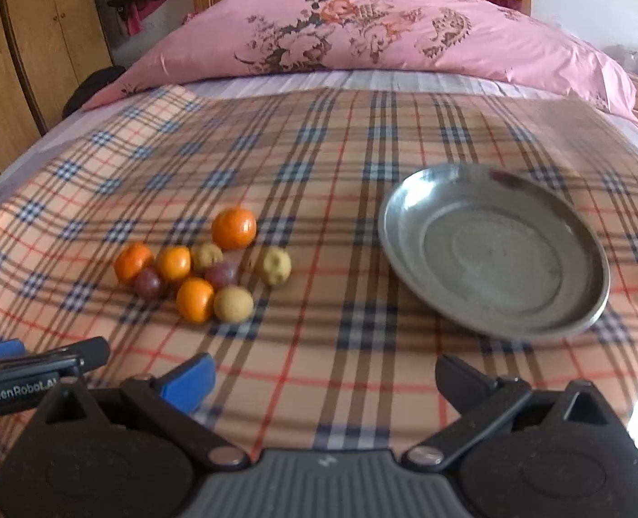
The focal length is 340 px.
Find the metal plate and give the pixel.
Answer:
[596, 304]

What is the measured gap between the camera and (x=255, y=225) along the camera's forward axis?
0.31 metres

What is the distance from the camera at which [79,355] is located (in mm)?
148

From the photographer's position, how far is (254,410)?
0.608ft

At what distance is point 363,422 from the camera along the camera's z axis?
0.557ft

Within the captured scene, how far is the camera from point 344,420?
173 millimetres

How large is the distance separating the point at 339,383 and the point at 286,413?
0.04 m

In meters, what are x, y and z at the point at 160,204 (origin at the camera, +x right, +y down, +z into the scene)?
(-0.196, -0.069, 0.384)

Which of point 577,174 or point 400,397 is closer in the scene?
point 400,397

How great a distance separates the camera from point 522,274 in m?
0.25

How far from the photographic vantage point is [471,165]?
12.37 inches

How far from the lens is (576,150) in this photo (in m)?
0.35

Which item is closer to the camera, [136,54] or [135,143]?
[135,143]

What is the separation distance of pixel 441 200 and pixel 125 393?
309 millimetres

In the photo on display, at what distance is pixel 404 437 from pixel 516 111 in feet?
1.77

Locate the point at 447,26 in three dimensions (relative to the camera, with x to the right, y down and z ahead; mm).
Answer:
(317, -595, 663)

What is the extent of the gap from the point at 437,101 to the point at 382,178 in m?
0.24
